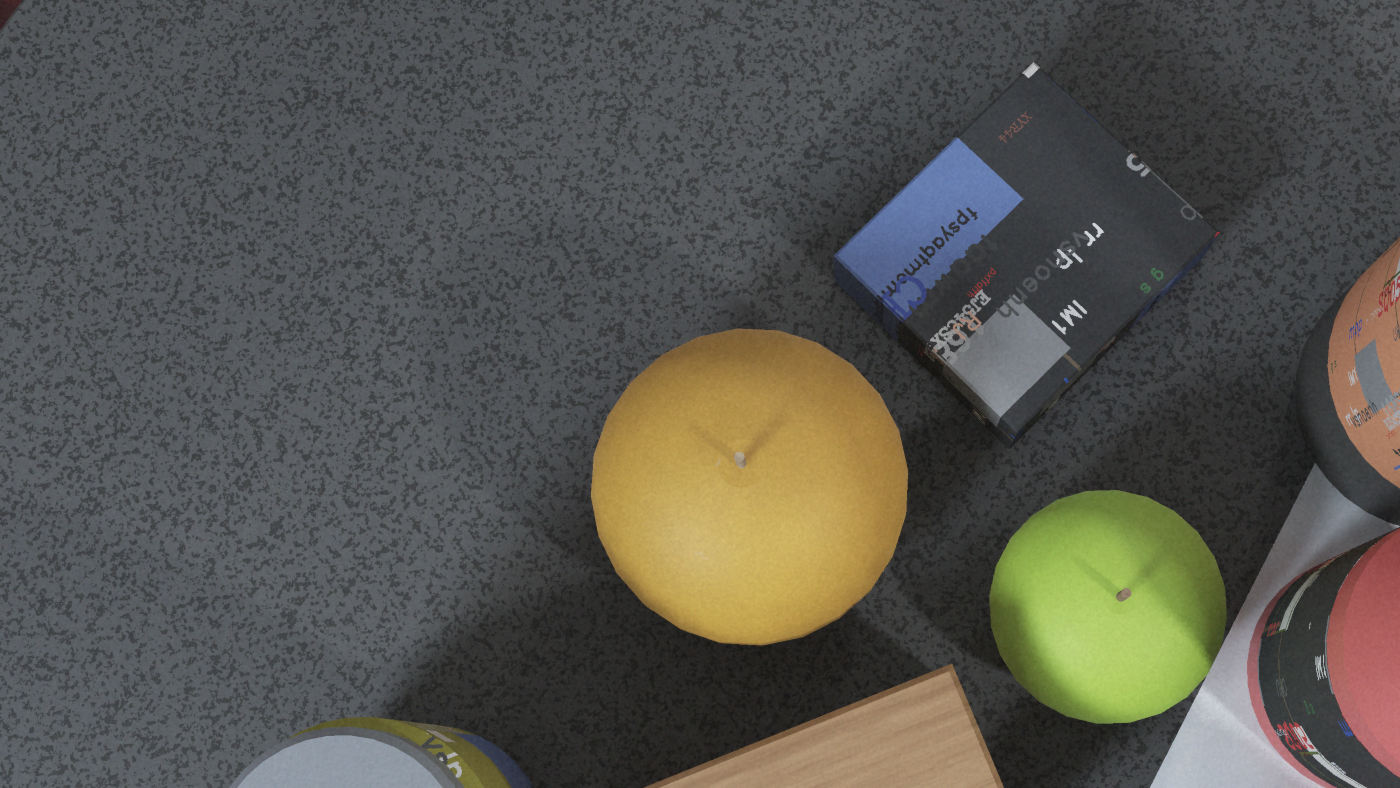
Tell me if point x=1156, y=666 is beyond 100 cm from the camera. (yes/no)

No.

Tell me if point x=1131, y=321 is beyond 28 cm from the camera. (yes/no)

Yes.

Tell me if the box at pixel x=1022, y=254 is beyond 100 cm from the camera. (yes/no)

No.

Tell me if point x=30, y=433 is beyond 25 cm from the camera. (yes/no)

Yes.

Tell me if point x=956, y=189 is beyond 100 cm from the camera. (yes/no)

No.

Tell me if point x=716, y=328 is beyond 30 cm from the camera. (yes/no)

Yes.

